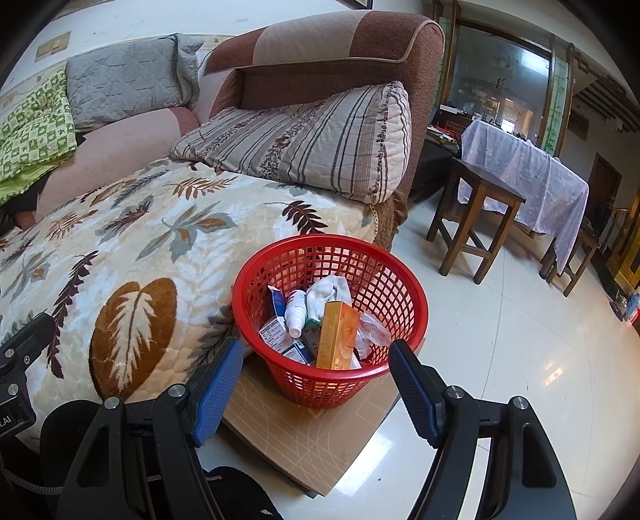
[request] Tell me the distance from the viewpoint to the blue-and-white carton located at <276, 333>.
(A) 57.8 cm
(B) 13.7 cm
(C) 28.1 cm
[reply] C
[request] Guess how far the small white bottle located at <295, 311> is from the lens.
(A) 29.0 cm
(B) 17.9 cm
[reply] A
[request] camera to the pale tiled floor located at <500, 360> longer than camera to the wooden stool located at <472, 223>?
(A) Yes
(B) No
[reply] B
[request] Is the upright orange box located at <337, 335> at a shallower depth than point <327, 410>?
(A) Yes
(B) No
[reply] A
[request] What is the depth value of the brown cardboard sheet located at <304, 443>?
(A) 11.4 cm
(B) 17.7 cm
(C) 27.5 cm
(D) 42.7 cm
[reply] C
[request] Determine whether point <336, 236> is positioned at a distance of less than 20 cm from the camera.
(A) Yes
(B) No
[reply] B
